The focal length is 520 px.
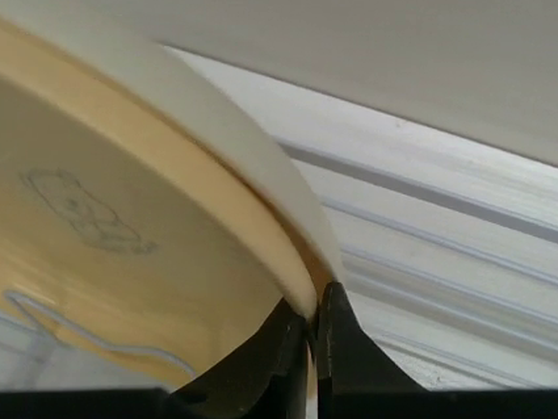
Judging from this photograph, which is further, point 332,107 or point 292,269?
point 332,107

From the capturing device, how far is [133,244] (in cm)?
16.7

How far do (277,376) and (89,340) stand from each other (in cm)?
14.3

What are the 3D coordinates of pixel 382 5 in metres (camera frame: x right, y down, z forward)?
(0.050, -0.098, 0.246)

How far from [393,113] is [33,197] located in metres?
0.221

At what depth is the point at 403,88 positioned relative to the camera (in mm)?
297

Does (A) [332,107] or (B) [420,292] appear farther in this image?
(A) [332,107]

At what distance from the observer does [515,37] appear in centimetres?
23.0

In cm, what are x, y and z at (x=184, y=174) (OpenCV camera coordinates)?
(-1.8, -0.7, 10.5)

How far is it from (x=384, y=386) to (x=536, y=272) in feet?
0.782

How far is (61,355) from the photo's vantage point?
282 mm

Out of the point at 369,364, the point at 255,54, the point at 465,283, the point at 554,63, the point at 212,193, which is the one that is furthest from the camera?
the point at 255,54

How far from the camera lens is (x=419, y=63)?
0.272 metres

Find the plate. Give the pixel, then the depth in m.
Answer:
(71, 212), 0.164 m

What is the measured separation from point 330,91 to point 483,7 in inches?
4.66

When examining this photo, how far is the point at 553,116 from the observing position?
0.265 metres

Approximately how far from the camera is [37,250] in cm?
19.3

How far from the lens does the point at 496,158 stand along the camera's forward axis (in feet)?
0.997
